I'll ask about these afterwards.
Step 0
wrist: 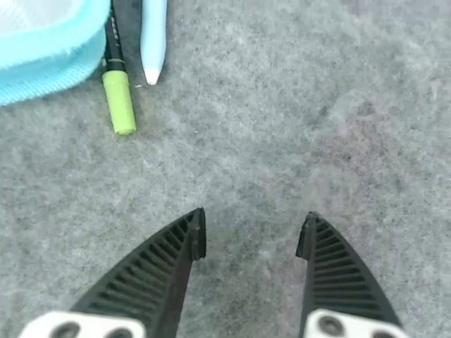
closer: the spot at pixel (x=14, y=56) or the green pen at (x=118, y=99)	The spot at pixel (x=14, y=56).
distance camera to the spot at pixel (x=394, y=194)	6.1 inches.
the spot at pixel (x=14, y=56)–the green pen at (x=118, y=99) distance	1.5 inches.
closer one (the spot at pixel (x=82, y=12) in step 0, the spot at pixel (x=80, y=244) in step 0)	The spot at pixel (x=82, y=12) in step 0.
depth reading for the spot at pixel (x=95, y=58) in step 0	4.9 inches.
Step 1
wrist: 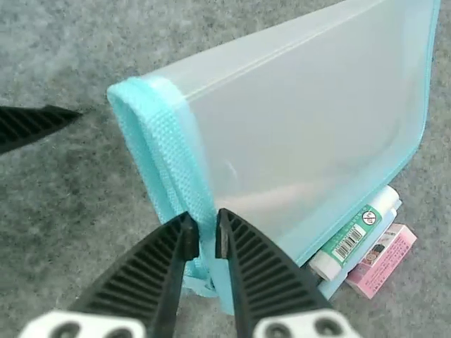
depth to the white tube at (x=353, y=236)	9.0 inches.
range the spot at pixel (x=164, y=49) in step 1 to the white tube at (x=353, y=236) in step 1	7.3 inches.
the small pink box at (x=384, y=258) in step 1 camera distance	9.1 inches.
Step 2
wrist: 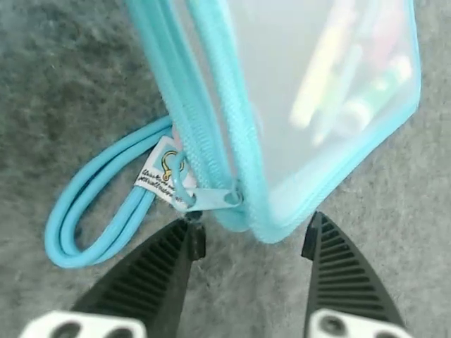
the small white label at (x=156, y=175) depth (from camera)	6.3 inches.
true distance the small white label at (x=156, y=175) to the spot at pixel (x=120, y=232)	1.3 inches.
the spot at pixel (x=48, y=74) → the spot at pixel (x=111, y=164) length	1.8 inches.
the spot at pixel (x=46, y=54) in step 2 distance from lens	5.5 inches.
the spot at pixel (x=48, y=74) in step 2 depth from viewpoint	5.5 inches.
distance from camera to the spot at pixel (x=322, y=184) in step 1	8.0 inches.
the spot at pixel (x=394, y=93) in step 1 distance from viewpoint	8.8 inches.
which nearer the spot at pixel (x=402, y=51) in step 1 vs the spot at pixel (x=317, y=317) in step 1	The spot at pixel (x=317, y=317) in step 1.
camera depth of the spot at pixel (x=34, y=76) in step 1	7.8 inches.
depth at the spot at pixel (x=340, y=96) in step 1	7.7 inches.
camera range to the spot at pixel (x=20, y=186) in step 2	5.4 inches.
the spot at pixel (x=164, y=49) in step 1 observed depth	8.6 inches.
